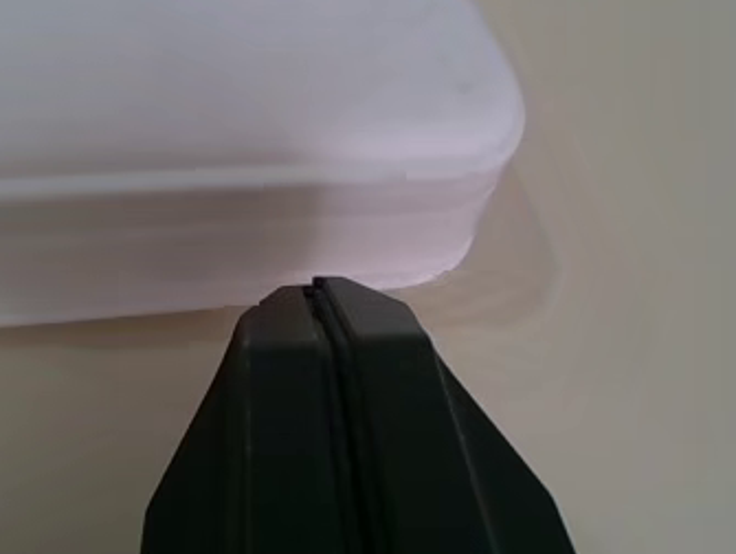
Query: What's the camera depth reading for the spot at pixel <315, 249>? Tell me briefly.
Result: Depth: 4.1 inches.
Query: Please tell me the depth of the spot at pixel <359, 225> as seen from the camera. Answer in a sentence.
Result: The camera is 4.2 inches from the spot at pixel <359, 225>.
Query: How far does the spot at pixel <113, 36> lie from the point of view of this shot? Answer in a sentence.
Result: The spot at pixel <113, 36> sits about 3.7 inches away.
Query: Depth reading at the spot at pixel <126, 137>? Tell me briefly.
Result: Depth: 3.5 inches.
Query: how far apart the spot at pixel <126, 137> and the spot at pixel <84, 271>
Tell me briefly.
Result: 0.7 inches or so.
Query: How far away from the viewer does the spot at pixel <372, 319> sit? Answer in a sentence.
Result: I'd estimate 3.0 inches.
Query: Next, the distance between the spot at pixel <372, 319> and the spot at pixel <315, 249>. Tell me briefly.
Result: About 1.2 inches apart.
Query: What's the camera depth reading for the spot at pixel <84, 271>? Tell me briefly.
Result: Roughly 3.8 inches from the viewpoint.
